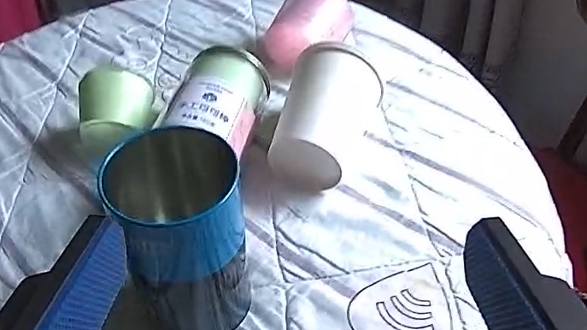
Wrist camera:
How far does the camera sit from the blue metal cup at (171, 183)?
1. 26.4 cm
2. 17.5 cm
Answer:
1.
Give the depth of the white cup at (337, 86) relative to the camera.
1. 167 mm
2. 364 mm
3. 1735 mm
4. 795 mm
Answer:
2.
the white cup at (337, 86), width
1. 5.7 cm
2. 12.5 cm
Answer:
1.
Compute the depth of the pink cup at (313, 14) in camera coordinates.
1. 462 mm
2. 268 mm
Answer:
1.
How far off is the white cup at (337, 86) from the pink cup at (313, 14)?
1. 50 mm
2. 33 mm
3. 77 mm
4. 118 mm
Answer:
4.
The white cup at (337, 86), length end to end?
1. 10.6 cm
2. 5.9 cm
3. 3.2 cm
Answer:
1.
